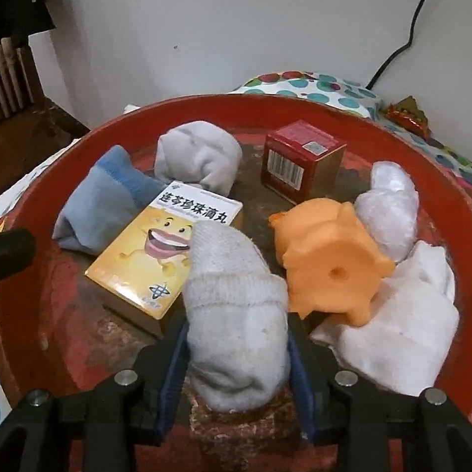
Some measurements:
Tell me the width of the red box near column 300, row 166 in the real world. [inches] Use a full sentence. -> Width-wise, the red box near column 300, row 166 comes in at 2.3 in.
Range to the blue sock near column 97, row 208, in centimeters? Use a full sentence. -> The depth of the blue sock near column 97, row 208 is 17.0 cm.
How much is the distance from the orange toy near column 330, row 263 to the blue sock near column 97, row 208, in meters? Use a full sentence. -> In the real scene, the orange toy near column 330, row 263 and the blue sock near column 97, row 208 are separated by 0.134 m, point to point.
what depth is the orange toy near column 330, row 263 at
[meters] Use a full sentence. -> Along the camera's viewing axis, the orange toy near column 330, row 263 is 0.125 m out.
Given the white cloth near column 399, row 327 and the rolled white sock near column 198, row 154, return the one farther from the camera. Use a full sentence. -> Given the white cloth near column 399, row 327 and the rolled white sock near column 198, row 154, the farther one from the lens is the rolled white sock.
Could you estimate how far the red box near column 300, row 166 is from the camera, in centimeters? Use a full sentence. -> Seen from the camera, the red box near column 300, row 166 lies at a depth of 19.9 cm.
